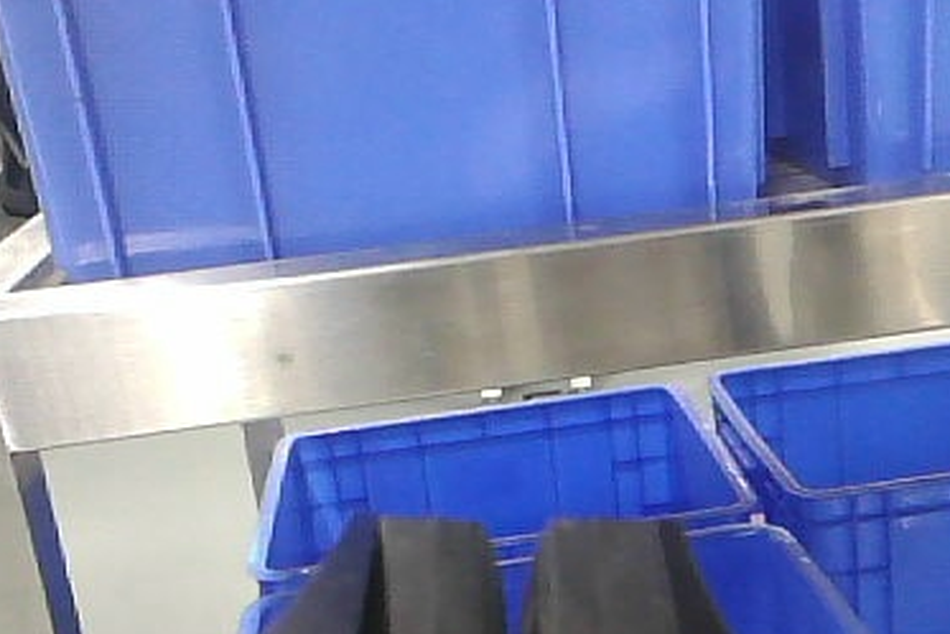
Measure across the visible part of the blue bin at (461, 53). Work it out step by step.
Actual size ≈ 32.1 cm
Edge pixels: (20, 104), (759, 19)
Size in the image = √((759 - 20)² + (104 - 19)²) = 744 px
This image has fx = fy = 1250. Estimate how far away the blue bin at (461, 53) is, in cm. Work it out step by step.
Distance = focal length × actual size / size in the image = 1250 × 32.1 / 744 = 53.9 cm
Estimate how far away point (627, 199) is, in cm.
56.6
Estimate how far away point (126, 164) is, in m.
0.55
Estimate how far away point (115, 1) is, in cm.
52.7
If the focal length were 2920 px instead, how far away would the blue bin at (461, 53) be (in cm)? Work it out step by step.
Distance = focal length × actual size / size in the image = 2920 × 32.1 / 744 = 126.0 cm
